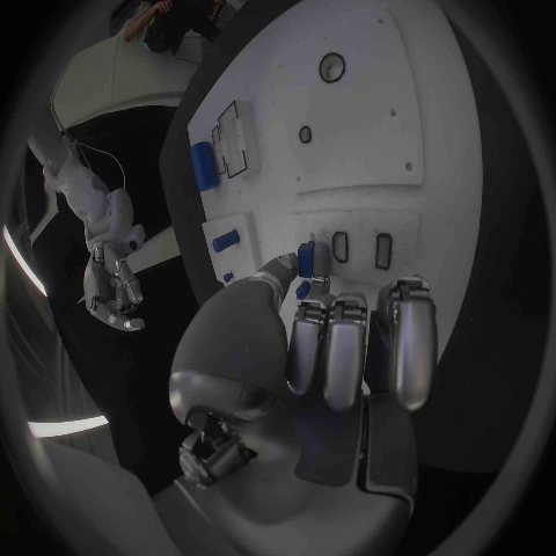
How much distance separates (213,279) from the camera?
40.7 cm

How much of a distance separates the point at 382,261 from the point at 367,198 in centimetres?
4.1

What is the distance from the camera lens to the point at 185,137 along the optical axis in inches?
10.30

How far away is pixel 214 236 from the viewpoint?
268 mm

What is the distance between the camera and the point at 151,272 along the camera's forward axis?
3.652 ft

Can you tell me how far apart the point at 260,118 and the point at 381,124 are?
12.5cm

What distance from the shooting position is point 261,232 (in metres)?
0.203

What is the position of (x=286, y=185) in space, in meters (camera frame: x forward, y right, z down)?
(0.152, 0.006, -0.078)

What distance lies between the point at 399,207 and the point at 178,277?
165.1 cm

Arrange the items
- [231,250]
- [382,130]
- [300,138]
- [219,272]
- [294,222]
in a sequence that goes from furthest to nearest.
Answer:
[219,272]
[231,250]
[294,222]
[300,138]
[382,130]

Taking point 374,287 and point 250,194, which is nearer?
point 374,287

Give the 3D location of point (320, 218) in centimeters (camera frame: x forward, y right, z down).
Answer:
(13.4, 3.5, -4.4)

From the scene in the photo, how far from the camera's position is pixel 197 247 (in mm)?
406

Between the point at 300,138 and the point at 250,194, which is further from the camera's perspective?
the point at 250,194

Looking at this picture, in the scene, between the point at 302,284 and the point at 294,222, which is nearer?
the point at 294,222

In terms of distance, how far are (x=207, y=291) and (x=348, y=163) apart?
0.485m

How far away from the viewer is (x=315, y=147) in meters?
0.110

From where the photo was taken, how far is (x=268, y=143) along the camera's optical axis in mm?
144

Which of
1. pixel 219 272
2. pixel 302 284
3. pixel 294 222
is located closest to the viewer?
pixel 294 222

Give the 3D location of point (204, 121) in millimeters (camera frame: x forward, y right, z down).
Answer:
(191, -125, -209)

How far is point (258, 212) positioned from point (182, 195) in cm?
32.2

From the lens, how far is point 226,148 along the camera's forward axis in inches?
6.41

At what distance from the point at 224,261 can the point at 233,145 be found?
16.4 cm
